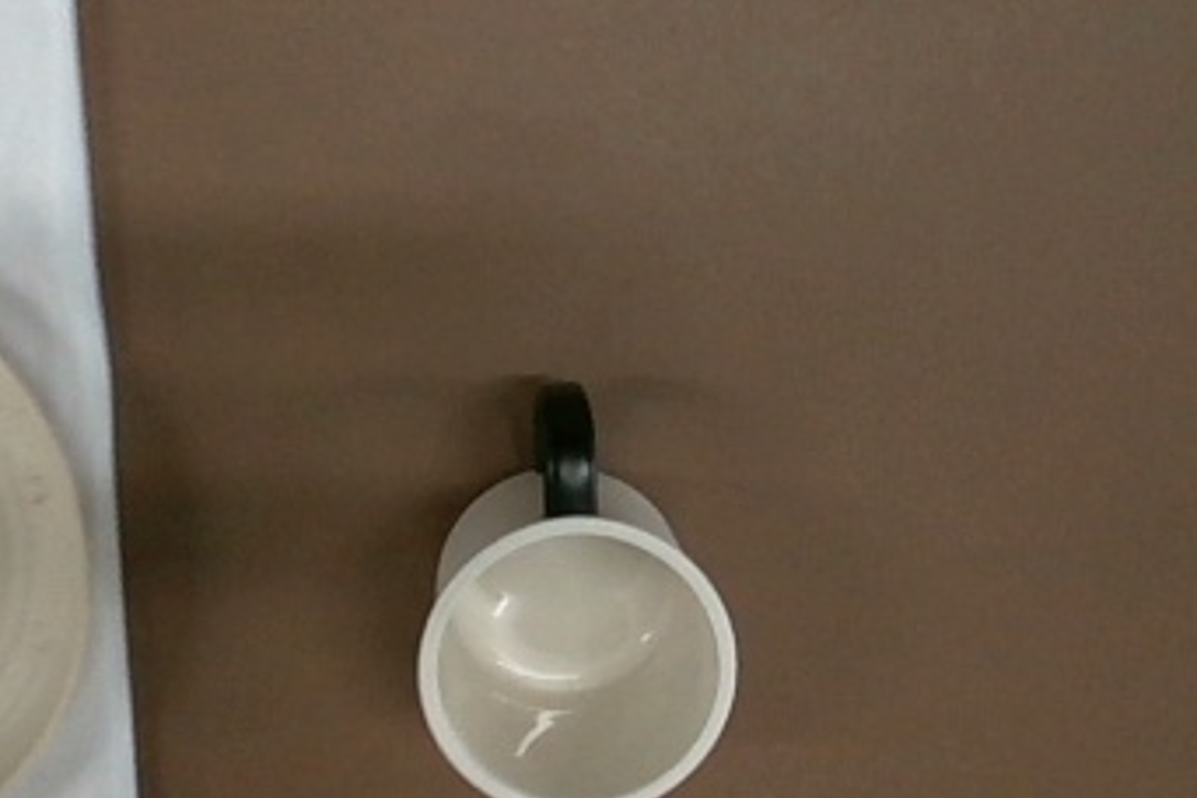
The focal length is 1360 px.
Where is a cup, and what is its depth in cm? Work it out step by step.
Location: (582, 659)
Edge pixels: (470, 507), (661, 796)
Apparent size = sqrt((661 - 470)**2 + (796 - 507)**2) = 346 px
Real size ~ 11.1 cm
Depth = focal length * real size / apparent size = 1360 * 11.1 / 346 = 43.6 cm
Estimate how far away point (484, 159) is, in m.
0.449
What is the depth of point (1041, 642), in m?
0.478
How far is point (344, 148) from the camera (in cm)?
44.8
